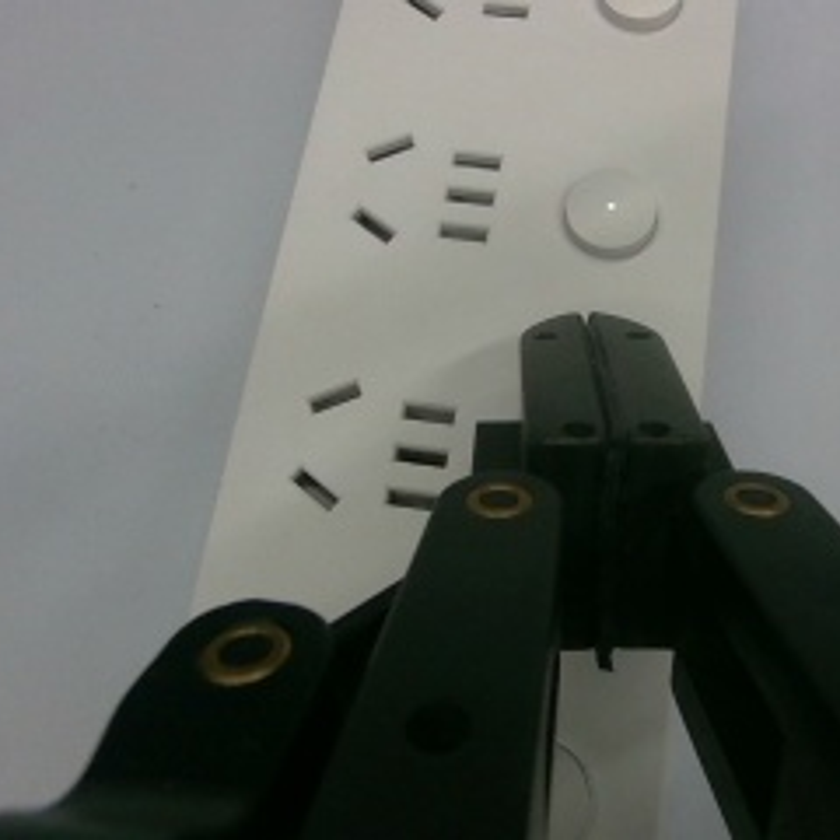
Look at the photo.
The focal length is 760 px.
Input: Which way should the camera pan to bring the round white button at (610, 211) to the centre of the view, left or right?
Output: right
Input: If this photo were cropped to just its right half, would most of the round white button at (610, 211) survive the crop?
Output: yes
